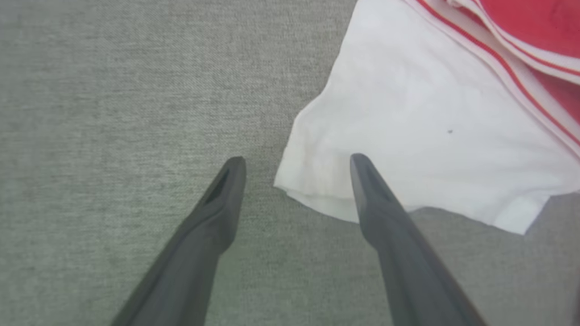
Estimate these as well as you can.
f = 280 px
the spot at (70, 176) distance from lens:
0.120 meters
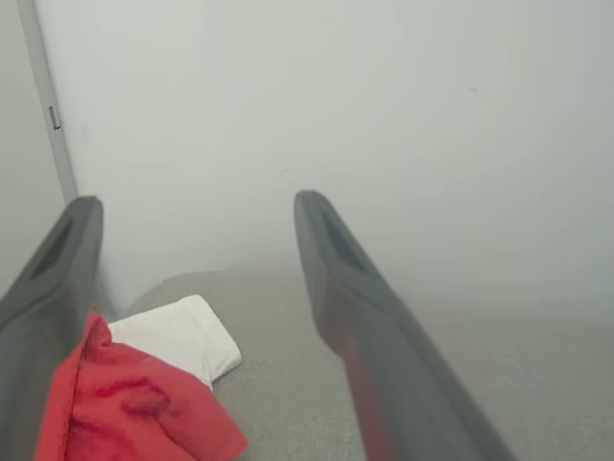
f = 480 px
the spot at (587, 110) distance from lens:
0.521 meters
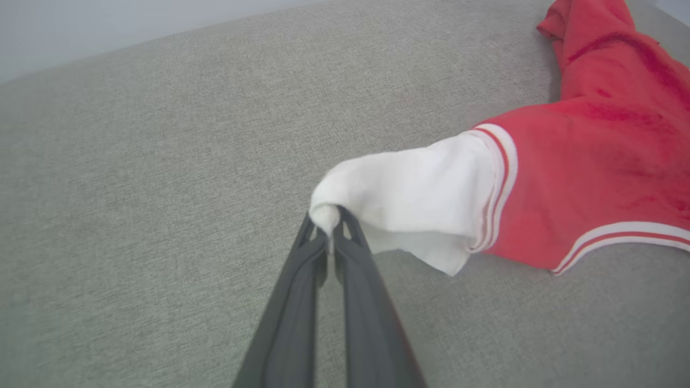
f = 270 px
the spot at (501, 275) distance from lens:
0.171 meters
